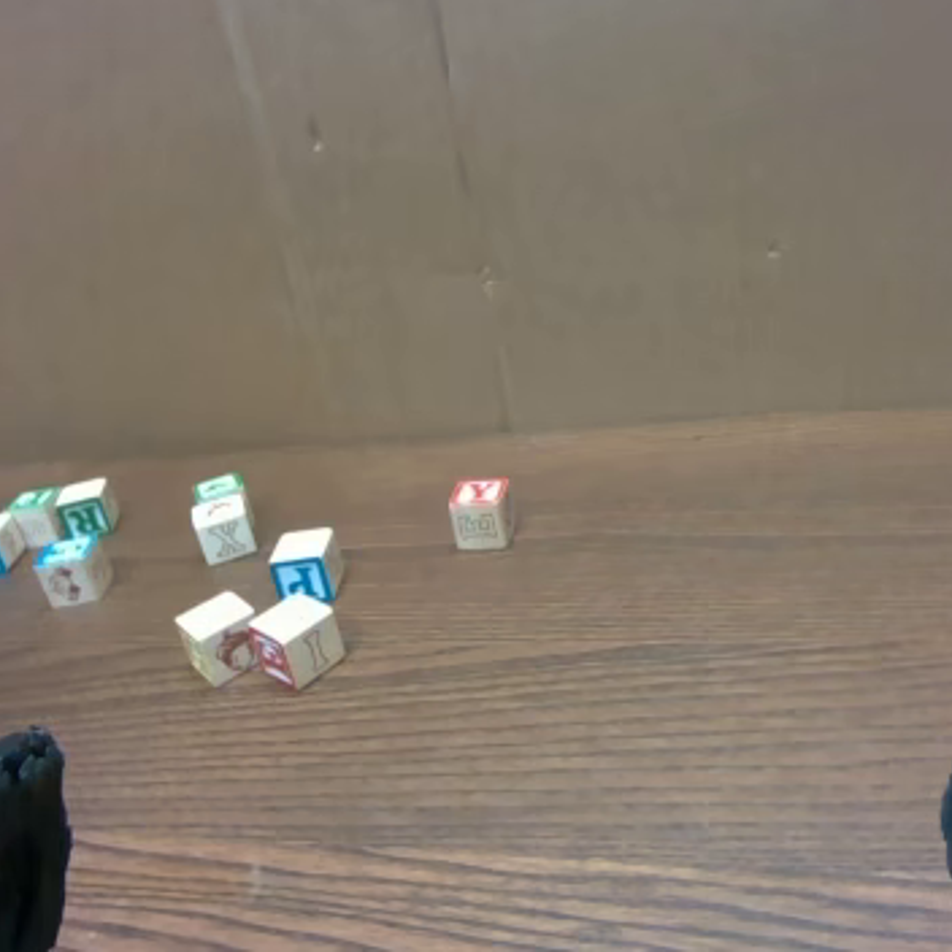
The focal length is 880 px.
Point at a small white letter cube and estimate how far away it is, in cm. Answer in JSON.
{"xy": [215, 626], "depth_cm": 42.5}
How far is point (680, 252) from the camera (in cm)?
58.2
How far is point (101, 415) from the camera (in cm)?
75.0
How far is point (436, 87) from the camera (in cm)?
56.4
